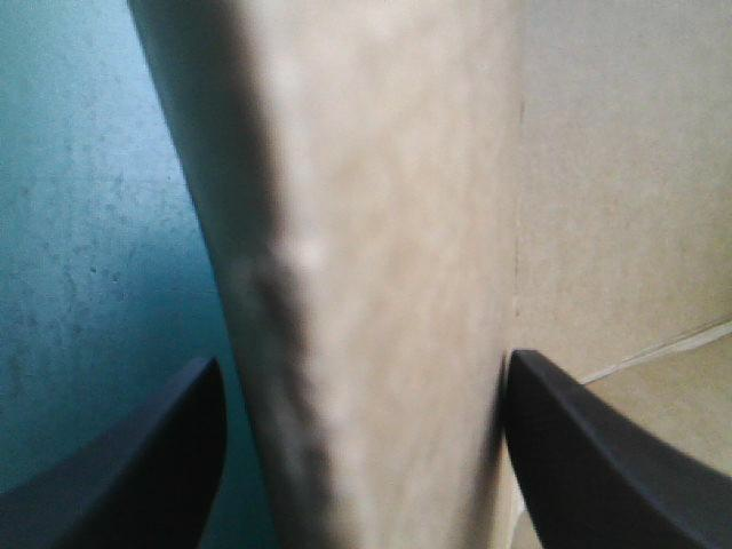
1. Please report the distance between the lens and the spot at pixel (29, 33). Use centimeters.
27.3
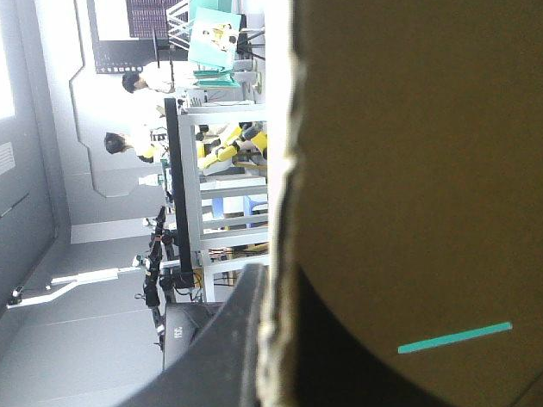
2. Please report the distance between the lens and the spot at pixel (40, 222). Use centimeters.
513.9
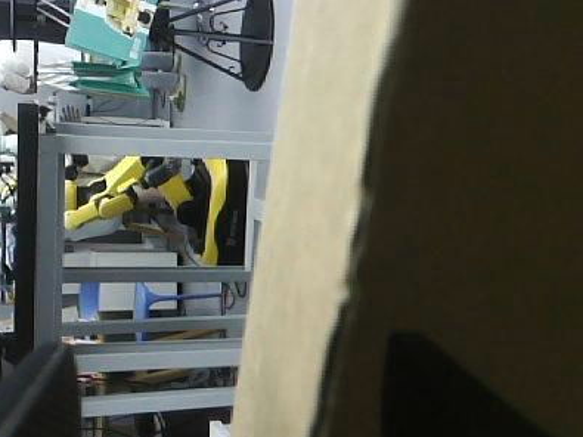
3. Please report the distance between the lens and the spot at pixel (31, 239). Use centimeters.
177.0
